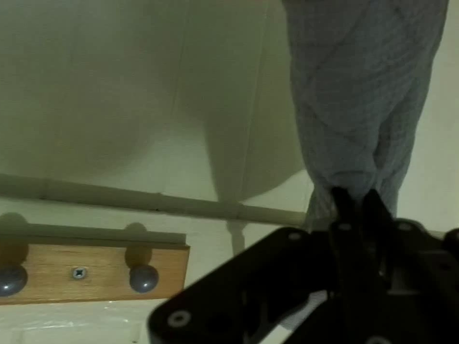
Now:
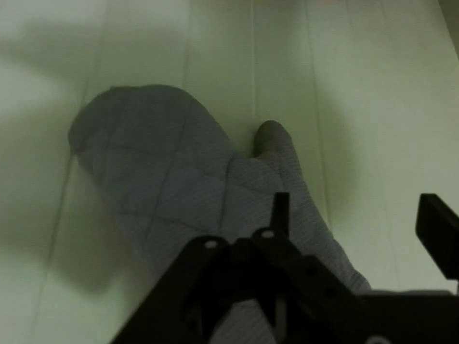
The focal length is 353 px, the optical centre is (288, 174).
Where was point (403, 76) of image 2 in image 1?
out of view
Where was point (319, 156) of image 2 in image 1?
hidden
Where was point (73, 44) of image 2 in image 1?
out of view
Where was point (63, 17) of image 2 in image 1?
out of view
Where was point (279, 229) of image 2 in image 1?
on the gripper
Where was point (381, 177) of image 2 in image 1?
hidden
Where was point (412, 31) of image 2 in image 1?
out of view
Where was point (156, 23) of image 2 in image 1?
out of view
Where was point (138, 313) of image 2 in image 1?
on the gripper
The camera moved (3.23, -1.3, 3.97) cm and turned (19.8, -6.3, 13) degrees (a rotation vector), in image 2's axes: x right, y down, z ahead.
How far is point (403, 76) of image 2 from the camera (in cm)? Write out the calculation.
Match in image 1: out of view, so can't triangulate
Depth ≈ 56.2 cm
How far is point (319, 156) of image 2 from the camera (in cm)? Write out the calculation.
Match in image 1: hidden, so can't triangulate
Depth ≈ 41.3 cm
